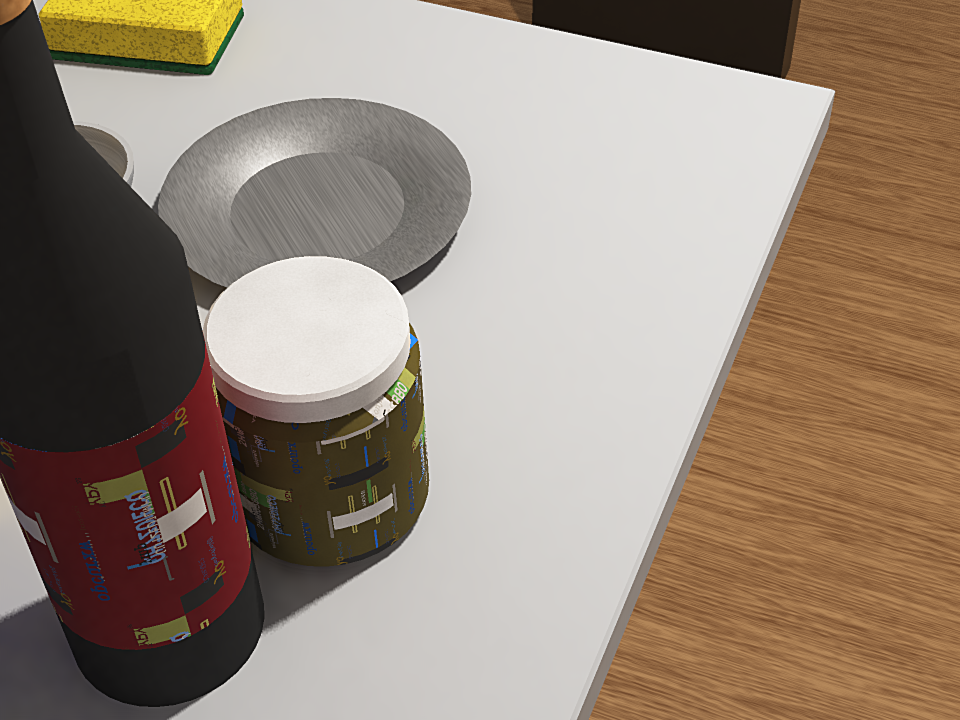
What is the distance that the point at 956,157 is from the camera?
1.904 m

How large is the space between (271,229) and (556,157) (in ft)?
0.518

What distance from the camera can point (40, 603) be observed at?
1.911 feet

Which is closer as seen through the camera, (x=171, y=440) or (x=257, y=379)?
(x=171, y=440)

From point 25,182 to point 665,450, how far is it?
1.069ft

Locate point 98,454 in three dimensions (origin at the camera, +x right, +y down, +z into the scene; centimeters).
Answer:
(-11.7, 2.9, 44.3)

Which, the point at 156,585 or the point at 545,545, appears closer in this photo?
the point at 156,585

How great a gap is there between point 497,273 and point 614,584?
0.624 ft

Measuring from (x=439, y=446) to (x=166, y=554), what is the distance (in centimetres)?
17.4

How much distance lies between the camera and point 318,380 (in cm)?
52.3

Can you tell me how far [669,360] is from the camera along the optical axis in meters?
0.669

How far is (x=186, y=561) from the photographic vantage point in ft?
1.629

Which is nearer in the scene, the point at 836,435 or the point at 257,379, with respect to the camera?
the point at 257,379

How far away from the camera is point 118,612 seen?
1.650 feet

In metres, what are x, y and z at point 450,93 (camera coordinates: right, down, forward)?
(-0.017, -0.150, 0.815)

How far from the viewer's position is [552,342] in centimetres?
67.8

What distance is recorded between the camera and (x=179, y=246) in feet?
1.464
